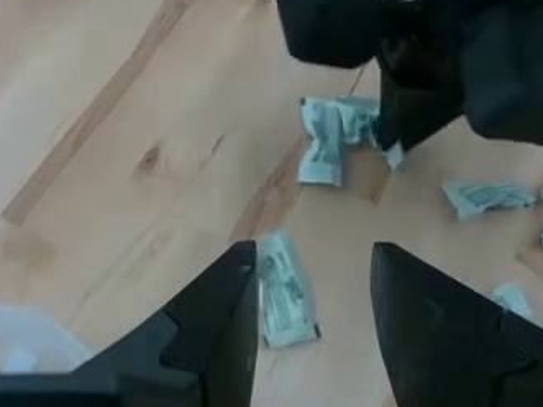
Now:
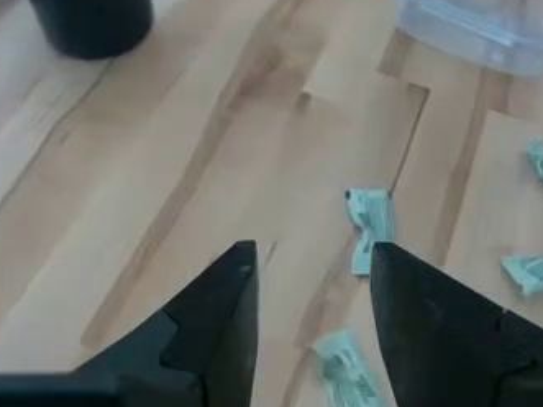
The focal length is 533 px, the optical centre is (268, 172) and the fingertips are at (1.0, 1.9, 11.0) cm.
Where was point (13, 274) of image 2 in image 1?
out of view
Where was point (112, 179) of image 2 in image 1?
[51, 48]
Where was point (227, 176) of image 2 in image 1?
[177, 62]
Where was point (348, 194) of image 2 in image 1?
[303, 101]
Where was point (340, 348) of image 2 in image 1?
[275, 250]
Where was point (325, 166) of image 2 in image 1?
[281, 68]
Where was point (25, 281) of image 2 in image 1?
out of view
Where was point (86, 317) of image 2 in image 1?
[5, 199]
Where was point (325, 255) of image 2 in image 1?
[271, 155]
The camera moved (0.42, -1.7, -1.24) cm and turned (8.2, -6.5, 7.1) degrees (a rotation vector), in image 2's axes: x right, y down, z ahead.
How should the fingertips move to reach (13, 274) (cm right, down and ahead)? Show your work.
In image 1: out of view, so can't triangulate
Depth ≈ 31.1 cm
Right of the camera = (x − centre x) × depth ÷ focal length = (13 − 268) × 31.1 ÷ 533 = -14.9 cm
Down from the camera = (y − centre y) × depth ÷ focal length = (274 − 172) × 31.1 ÷ 533 = 6.0 cm
Offset = (right, down, depth) − fingertips = (-14.9, 6.0, 31.1) − (1.0, 1.9, 11.0) = (-15.9, 4.1, 20.1) cm
If I closed now, would that point be between the fingertips? no
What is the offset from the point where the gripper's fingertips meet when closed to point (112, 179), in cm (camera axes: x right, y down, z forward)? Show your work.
In image 1: (51, 48)
Lens distortion: small
Corrected for the turn = (51, 48) rotated by (-8.2, 6.5, -7.1) degrees = (114, 152)
Shift in y = 152 − 179 = -27 px
Pixels from centre = 152 − 172 = -20 px
Depth = (focal length × move down − pixels from centre × move ahead) ÷ shift = (533 × (-1.7) − (-20) × (-1.24)) ÷ (-27) = (-906.1 − 24.8) ÷ (-27) = -930.9 ÷ (-27) = 34.5 cm
Right of the camera = (x − centre x) × depth ÷ focal length = (112 − 268) × 34.5 ÷ 533 = -10.1 cm
Down from the camera = (y − centre y) × depth ÷ focal length = (179 − 172) × 34.5 ÷ 533 = 0.5 cm
Offset = (right, down, depth) − fingertips = (-10.1, 0.5, 34.5) − (1.0, 1.9, 11.0) = (-11.1, -1.4, 23.5) cm
If I closed now, would that point be between the fingertips? no
